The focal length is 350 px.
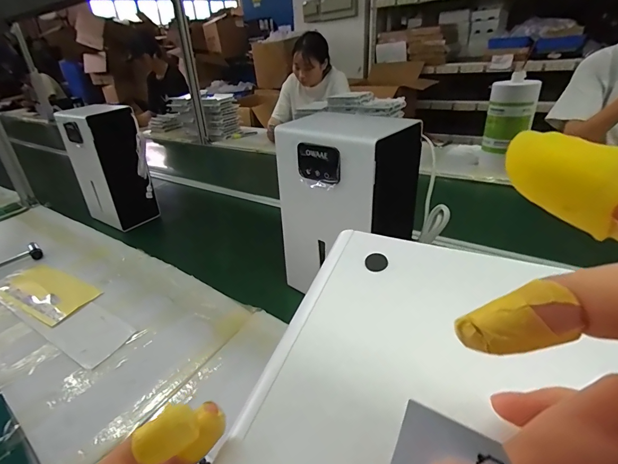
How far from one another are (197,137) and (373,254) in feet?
6.480

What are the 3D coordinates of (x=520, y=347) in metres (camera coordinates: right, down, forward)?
(0.045, 0.025, 0.081)

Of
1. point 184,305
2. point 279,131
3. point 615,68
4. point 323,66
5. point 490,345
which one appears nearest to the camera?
point 490,345

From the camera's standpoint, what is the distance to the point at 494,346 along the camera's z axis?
8.2 centimetres

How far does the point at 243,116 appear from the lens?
2.054 m

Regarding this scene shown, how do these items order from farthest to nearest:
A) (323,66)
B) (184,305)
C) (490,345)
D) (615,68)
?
(323,66) → (615,68) → (184,305) → (490,345)

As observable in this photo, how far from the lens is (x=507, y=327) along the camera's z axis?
0.264 feet

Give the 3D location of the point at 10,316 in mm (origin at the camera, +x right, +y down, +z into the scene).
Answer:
(-657, 184, 710)

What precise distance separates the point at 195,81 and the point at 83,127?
940 mm

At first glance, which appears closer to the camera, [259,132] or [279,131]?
[279,131]

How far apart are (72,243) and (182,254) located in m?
0.320

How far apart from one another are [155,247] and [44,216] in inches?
16.99

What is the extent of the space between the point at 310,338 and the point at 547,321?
3.41 inches

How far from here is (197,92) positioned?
176.9 cm

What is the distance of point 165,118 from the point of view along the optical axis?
2278 mm

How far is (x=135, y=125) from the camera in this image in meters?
0.975

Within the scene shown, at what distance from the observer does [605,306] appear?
0.075m

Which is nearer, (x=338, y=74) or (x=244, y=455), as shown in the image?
(x=244, y=455)

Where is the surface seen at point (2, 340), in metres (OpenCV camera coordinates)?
(-0.621, 0.218, 0.652)

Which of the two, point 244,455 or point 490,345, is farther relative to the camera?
point 244,455

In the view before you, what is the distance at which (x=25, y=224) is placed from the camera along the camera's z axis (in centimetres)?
109.9

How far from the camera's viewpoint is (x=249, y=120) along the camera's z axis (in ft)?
6.926

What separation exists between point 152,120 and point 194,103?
615mm
